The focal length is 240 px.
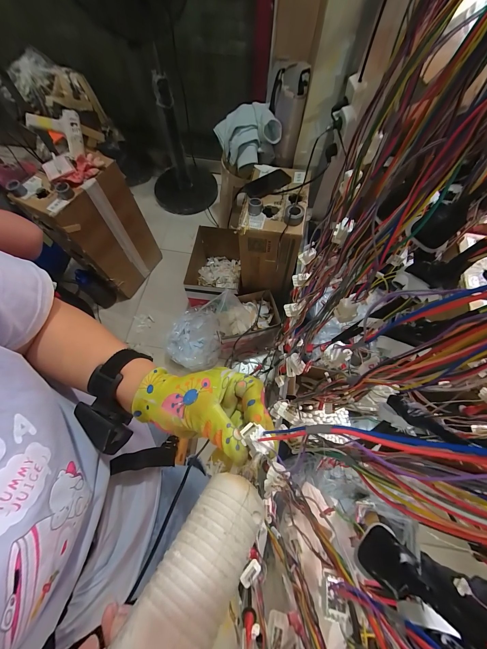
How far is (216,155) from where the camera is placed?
172.8 centimetres

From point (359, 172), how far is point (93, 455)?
0.470m

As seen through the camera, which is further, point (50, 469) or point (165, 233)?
point (165, 233)

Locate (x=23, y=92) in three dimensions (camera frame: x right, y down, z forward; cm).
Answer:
(-113.1, -119.2, 124.7)

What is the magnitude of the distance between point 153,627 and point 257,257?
0.918 metres

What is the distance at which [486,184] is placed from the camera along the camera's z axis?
234 millimetres

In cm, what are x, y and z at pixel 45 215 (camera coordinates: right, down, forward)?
(-67.2, -36.8, 82.3)

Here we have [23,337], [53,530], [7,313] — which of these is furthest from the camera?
[23,337]

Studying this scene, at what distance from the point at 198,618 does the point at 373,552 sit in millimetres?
175

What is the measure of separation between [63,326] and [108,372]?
7.9 cm

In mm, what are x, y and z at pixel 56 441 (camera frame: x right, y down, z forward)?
(-170, 107, 221)

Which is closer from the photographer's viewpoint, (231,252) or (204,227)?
(204,227)

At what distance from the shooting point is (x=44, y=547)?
0.184 m

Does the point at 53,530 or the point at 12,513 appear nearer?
the point at 12,513

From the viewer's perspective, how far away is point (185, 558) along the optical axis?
12.2 cm

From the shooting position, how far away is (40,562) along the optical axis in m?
0.178

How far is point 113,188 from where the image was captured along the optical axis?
1.031m

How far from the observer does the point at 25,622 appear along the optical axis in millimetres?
163

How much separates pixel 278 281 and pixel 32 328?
0.867 meters

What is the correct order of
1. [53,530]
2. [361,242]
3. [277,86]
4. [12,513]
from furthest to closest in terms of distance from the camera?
[277,86] > [361,242] > [53,530] > [12,513]

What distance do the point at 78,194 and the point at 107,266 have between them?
0.303m

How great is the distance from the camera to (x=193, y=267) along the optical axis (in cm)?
129.7

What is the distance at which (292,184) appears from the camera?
34.99 inches
